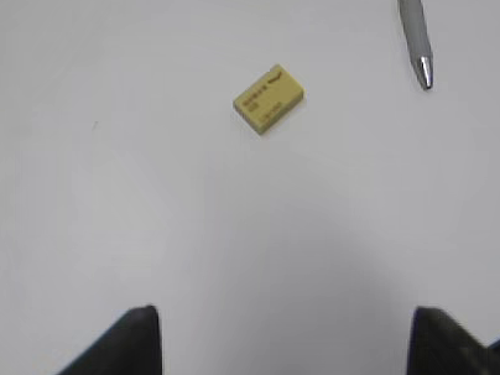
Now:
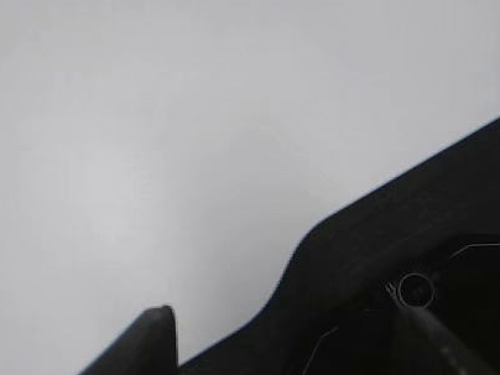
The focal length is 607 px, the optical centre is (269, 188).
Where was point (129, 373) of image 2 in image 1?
on the gripper
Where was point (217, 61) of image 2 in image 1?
[248, 250]
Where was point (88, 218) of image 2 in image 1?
out of view
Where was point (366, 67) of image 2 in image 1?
[403, 256]
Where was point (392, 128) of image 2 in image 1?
hidden
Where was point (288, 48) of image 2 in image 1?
[322, 236]
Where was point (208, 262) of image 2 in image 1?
out of view
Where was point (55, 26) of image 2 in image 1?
[84, 215]
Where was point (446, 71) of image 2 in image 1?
[487, 261]
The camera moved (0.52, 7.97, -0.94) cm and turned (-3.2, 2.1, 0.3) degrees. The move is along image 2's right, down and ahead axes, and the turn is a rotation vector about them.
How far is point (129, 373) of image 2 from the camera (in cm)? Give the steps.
Match in image 1: it moves with the camera, so can't triangulate
Estimated depth ≈ 9.1 cm
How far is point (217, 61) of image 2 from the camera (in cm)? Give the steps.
Match in image 1: (248, 250)
Lens distortion: small
With the camera's turn undone = (248, 250) rotated by (3.2, -2.1, -0.3) degrees = (226, 216)
Disparity in y = 216 − 61 = 155 px
Pixels from centre = 216 − 188 = 28 px
Depth = (focal length × move down − pixels from centre × move ahead) / disparity = (607 × 7.97 − 28 × (-0.94)) / 155 = (4837.79 − (-26.32)) / 155 = 4864.11 / 155 = 31.4 cm
